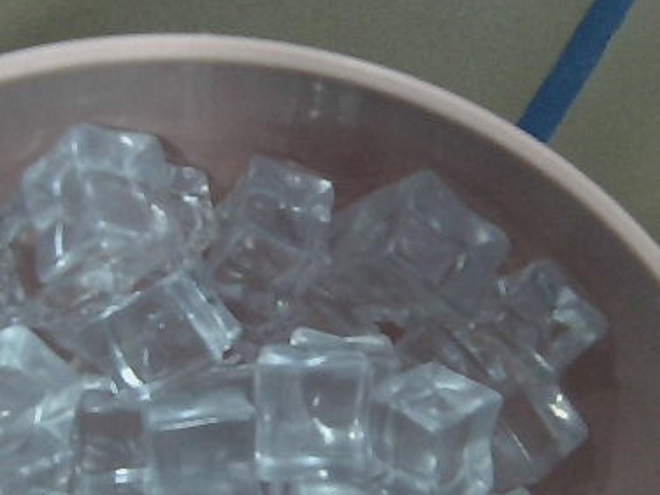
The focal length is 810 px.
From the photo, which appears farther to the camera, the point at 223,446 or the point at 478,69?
the point at 478,69

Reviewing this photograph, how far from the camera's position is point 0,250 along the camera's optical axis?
15.7cm

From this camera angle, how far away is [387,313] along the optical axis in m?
0.17

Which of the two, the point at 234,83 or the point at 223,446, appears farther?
the point at 223,446

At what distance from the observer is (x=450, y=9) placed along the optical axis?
0.718 ft

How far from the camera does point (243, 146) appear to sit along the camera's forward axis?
6.28 inches

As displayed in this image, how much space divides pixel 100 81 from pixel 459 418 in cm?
9.2

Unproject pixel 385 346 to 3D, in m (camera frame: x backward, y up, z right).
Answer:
(-0.167, -0.020, 0.011)

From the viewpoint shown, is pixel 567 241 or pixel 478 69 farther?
pixel 478 69

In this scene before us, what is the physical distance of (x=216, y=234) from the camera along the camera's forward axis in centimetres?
16.0

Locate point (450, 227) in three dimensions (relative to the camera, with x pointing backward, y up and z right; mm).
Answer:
(-156, 4, 23)

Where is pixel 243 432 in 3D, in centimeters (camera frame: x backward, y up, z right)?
(-15.6, -3.6, -1.7)

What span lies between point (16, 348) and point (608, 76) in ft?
0.55

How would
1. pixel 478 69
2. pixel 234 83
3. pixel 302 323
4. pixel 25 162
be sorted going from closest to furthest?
pixel 234 83 < pixel 25 162 < pixel 302 323 < pixel 478 69

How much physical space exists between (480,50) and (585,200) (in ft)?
0.35

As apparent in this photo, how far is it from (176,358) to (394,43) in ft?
0.35

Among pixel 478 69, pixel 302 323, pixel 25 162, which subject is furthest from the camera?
pixel 478 69

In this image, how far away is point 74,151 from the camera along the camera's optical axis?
0.476ft

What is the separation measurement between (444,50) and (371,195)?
2.95 inches

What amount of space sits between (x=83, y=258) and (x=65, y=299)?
12 millimetres

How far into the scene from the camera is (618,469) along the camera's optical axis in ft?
0.56

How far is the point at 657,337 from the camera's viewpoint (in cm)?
14.0

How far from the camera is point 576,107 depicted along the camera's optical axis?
0.741ft
